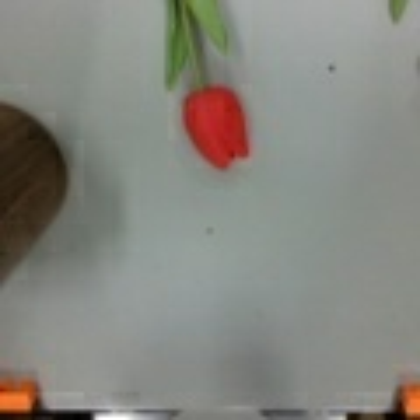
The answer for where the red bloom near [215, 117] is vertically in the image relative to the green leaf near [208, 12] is down.
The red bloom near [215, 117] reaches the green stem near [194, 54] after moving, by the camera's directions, 0.011 m to the left, 0.033 m up and 0.001 m back.
